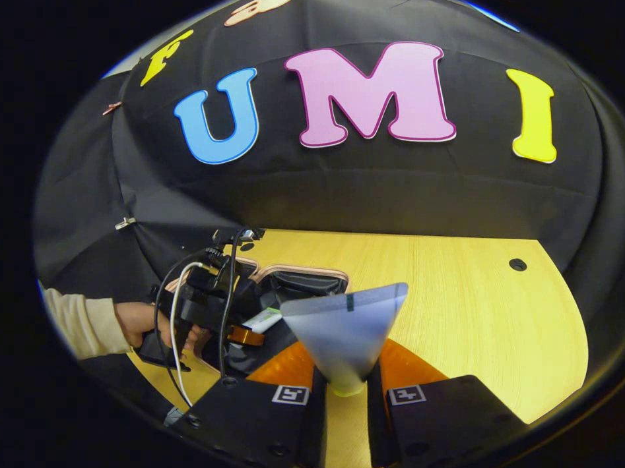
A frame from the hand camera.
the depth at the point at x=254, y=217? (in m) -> About 0.762 m.
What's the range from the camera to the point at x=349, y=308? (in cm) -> Roughly 6.5 cm from the viewpoint.
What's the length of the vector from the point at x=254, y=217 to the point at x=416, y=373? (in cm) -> approx 75.3 cm
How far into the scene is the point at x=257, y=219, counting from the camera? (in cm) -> Roughly 77.0 cm.
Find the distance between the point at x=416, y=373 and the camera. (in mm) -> I'd say 71 mm.
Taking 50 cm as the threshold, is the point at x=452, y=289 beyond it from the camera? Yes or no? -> no
